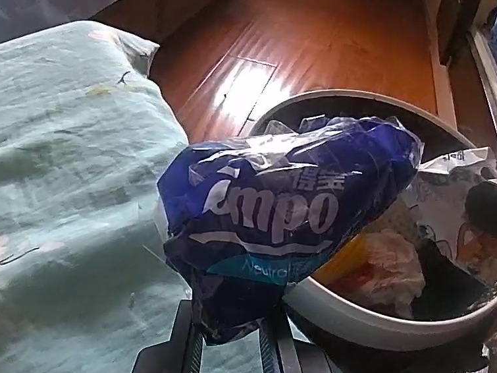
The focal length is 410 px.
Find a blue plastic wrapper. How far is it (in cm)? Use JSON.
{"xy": [259, 211], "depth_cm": 10.1}
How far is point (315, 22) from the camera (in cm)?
141.3
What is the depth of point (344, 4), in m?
1.58
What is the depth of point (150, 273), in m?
0.17
